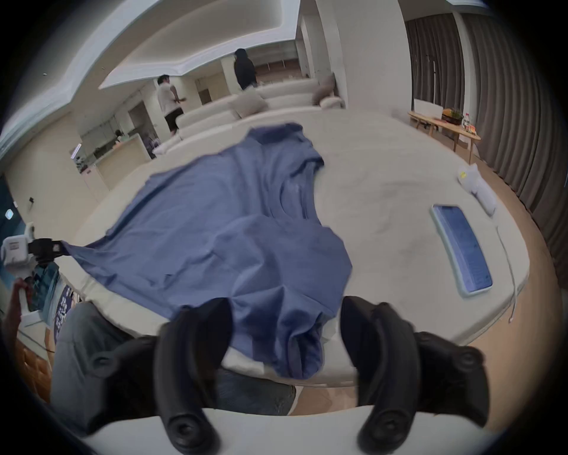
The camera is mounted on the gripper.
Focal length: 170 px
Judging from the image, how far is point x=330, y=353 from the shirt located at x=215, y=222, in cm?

22.8

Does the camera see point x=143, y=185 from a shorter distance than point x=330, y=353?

no

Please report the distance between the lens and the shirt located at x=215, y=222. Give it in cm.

24.7

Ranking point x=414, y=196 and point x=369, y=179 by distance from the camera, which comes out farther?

point x=369, y=179

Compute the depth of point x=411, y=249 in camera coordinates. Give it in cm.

16.2

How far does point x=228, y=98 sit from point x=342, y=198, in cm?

268.0

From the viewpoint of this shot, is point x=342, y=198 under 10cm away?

no

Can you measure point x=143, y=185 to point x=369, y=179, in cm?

76.7

